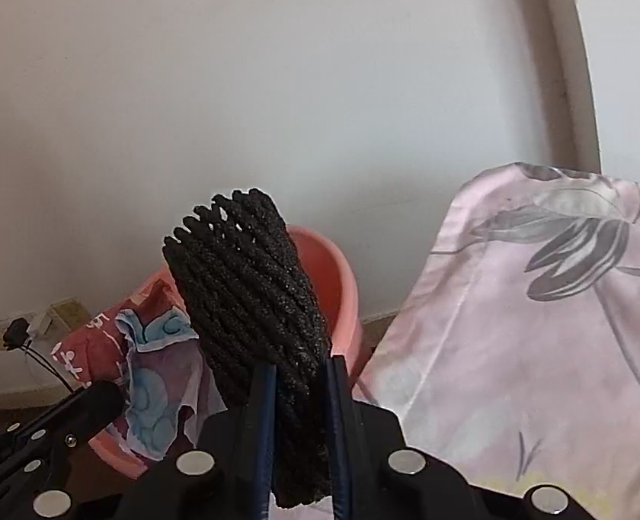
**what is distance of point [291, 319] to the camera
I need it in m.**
Its depth is about 0.125 meters.

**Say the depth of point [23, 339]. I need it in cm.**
The depth is 91.4 centimeters.

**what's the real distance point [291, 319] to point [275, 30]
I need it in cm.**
It's about 55.5 centimeters.

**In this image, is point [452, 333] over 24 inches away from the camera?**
no

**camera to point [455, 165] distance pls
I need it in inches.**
Maybe 27.1 inches.

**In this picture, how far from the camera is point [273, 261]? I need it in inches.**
It's about 5.3 inches away.

